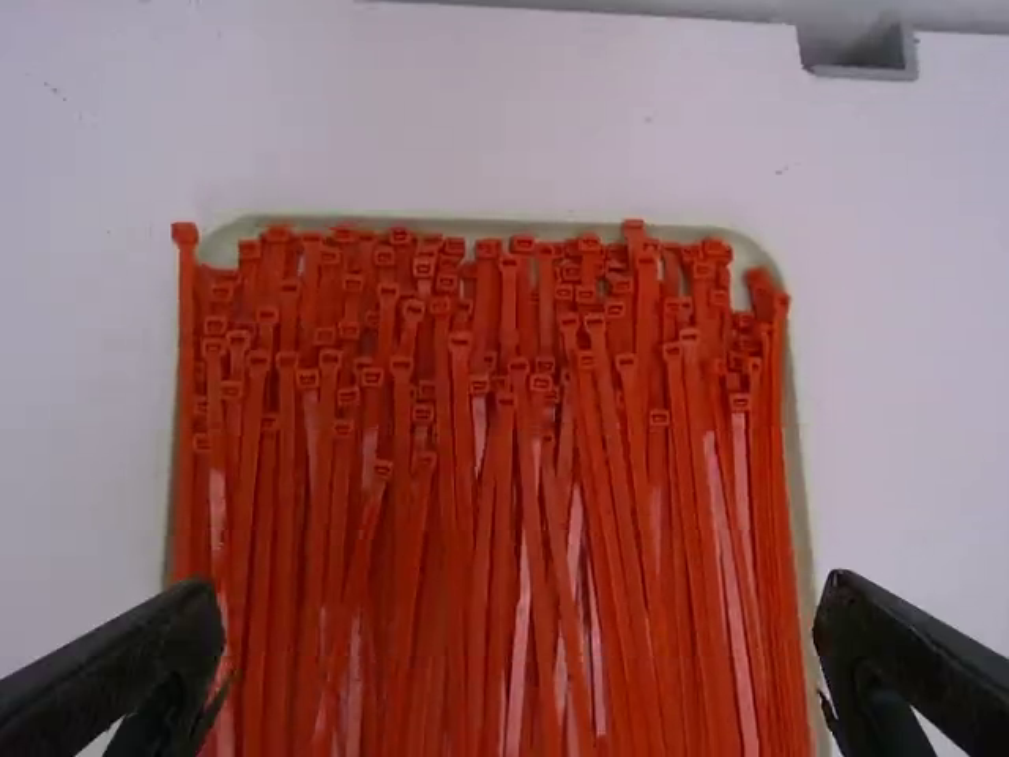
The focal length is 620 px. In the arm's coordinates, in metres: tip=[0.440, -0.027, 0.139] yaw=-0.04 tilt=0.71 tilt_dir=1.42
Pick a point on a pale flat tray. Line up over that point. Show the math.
Pale flat tray: pixel (763, 257)
Where the gripper would land: (484, 566)
Gap right in the picture ≈ 0.128 m
Gap up in the picture ≈ 0.136 m
Picture right, in the arm's axes = (cos(yaw), sin(yaw)) = (cos(-0.04), sin(-0.04)) = (0.999, -0.040)
Picture up, in the arm's axes = (-sin(yaw), cos(yaw)) = (0.040, 0.999)
Move = gap right × picture right + gap up × picture up = 0.128 × (0.999, -0.040) + 0.136 × (0.040, 0.999) = (0.133, 0.131) m
Goal = tip + move = (0.440, -0.027) + (0.133, 0.131) = (0.573, 0.104) m
Distance to move = √(0.133² + 0.131²) = 0.187 m
Lined up before moving (within 0.02 m)? 0.187 ≥ 0.02, so no
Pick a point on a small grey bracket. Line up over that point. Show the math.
Small grey bracket: pixel (855, 48)
Where the gripper would land: (484, 566)
Gap right in the picture ≈ 0.203 m
Gap up in the picture ≈ 0.273 m
Picture right, in the arm's axes = (cos(yaw), sin(yaw)) = (cos(-0.04), sin(-0.04)) = (0.999, -0.040)
Picture up, in the arm's axes = (-sin(yaw), cos(yaw)) = (0.040, 0.999)
Move = gap right × picture right + gap up × picture up = 0.203 × (0.999, -0.040) + 0.273 × (0.040, 0.999) = (0.214, 0.265) m
Goal = tip + move = (0.440, -0.027) + (0.214, 0.265) = (0.654, 0.238) m
Distance to move = √(0.214² + 0.265²) = 0.341 m
Lined up before moving (within 0.02 m)? 0.341 ≥ 0.02, so no
